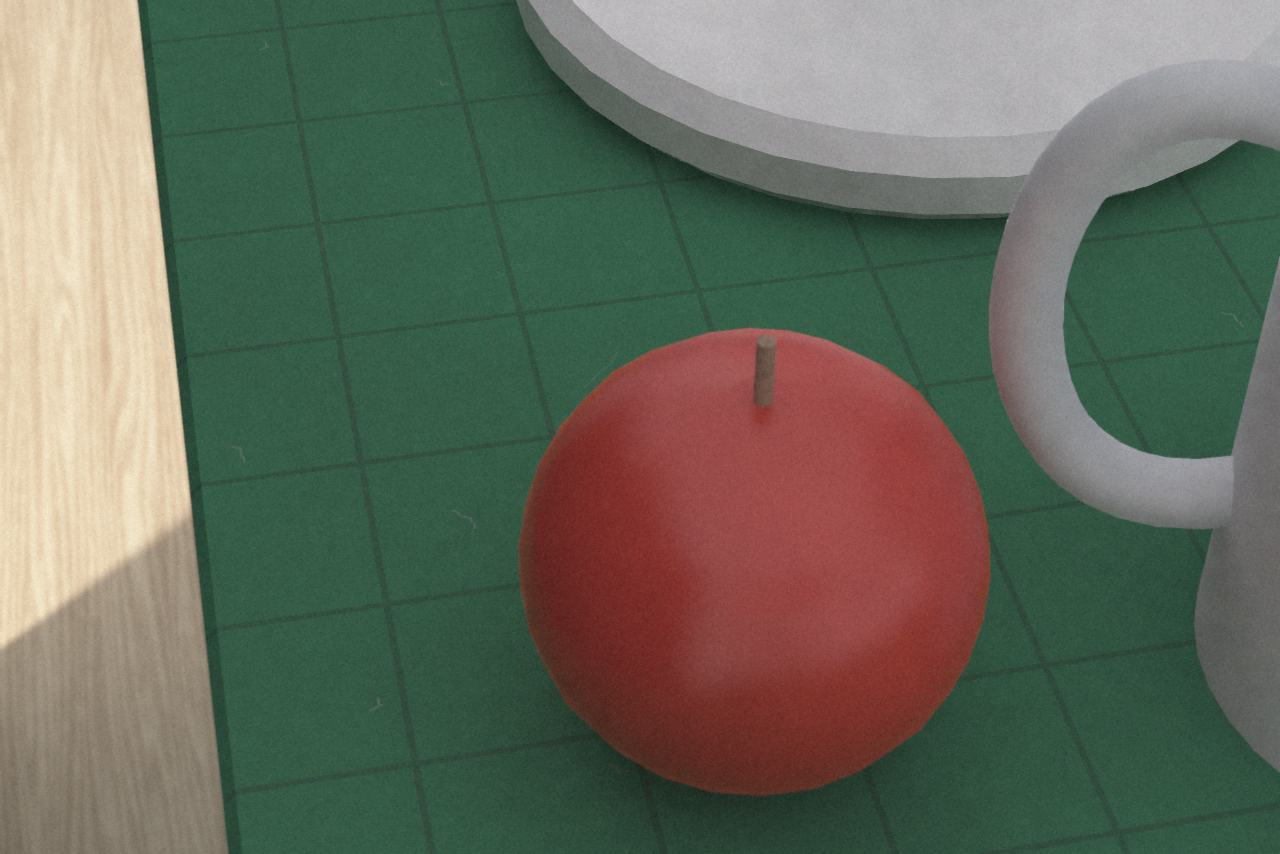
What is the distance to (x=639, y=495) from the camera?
30.6cm

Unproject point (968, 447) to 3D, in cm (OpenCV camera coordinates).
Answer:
(5.3, 0.3, 39.1)

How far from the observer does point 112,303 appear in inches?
72.04

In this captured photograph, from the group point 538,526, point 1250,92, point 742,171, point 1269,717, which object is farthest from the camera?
point 742,171

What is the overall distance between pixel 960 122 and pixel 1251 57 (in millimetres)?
59

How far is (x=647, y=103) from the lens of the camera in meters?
0.435

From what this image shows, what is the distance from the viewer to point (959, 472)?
319mm

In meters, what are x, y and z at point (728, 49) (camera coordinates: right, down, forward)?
(0.016, -0.068, 0.440)

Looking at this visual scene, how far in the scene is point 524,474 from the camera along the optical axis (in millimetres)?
385

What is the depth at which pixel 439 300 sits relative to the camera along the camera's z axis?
1.365ft

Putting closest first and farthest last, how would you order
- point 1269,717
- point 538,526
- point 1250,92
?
point 1250,92
point 538,526
point 1269,717

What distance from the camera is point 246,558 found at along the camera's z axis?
0.371m

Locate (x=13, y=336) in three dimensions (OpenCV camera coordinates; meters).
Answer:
(-0.463, -0.067, 1.801)

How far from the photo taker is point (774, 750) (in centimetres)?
31.0

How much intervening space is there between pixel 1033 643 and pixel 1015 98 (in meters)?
0.114

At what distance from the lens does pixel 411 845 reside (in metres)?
0.333

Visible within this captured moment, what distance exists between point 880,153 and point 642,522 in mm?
137

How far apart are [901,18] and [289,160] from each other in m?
0.115

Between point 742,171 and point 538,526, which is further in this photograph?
point 742,171

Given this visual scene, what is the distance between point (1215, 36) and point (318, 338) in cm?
17.2

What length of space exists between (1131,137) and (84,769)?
129.7cm

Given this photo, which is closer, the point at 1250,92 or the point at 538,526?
the point at 1250,92
